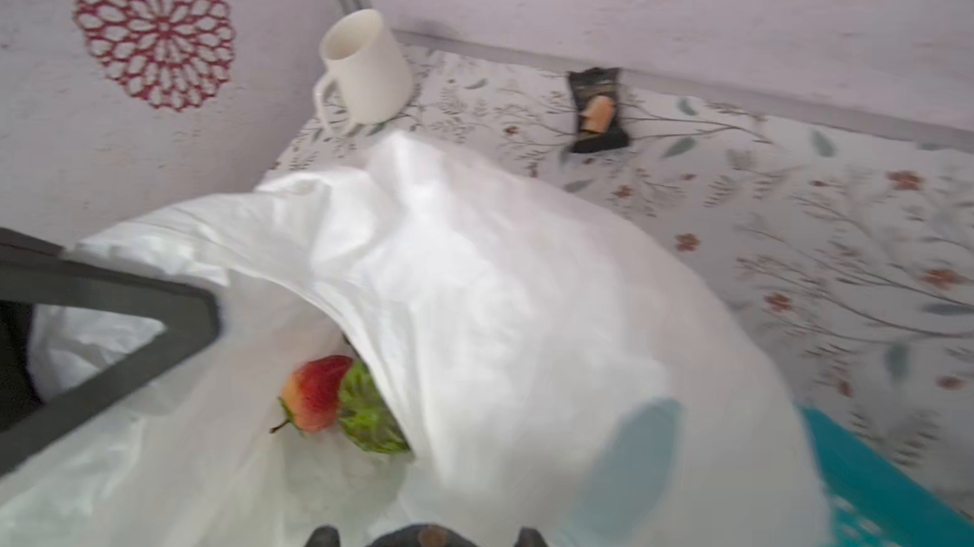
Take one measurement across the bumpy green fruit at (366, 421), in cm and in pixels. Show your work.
Physical size ≈ 6.2 cm
Opposite edges: (342, 378), (384, 453)
Apparent size = √((384 − 342)² + (453 − 378)²) = 86 px
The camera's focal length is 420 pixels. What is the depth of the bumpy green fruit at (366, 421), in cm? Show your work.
Distance = focal length × physical size ÷ apparent size = 420 × 6.2 ÷ 86 = 30.3 cm
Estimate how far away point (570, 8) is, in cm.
45.4
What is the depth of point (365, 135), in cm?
54.2
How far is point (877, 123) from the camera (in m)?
0.340
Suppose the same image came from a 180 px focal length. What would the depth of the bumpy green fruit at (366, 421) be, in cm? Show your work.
Distance = focal length × physical size ÷ apparent size = 180 × 6.2 ÷ 86 = 13.0 cm
